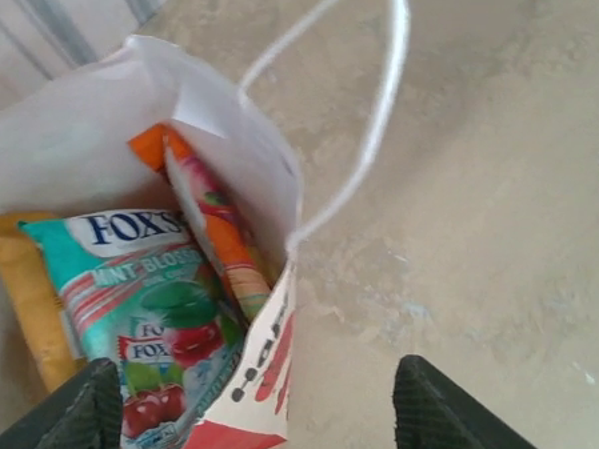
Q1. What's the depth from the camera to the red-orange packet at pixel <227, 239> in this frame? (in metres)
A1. 0.283 m.

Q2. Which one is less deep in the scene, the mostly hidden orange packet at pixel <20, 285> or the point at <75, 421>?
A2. The point at <75, 421>.

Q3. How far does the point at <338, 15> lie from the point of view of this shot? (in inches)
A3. 20.6 in.

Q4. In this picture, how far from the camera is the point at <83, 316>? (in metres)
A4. 0.253 m.

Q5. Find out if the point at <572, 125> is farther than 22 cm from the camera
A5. Yep.

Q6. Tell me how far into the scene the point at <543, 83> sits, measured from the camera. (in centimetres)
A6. 48.8 cm.

